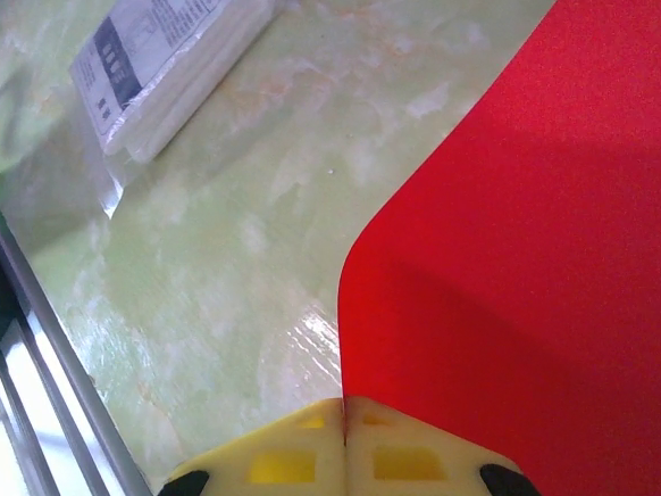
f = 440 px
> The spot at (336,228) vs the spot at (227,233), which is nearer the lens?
spot at (336,228)
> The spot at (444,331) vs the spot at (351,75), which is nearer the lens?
spot at (444,331)
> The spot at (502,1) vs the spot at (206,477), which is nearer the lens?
spot at (206,477)
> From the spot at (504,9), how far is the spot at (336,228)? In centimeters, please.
8.5
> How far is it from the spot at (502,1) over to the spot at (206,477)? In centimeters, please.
14.5
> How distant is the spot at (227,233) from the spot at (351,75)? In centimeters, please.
7.7
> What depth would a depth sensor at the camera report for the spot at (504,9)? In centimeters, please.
13.1
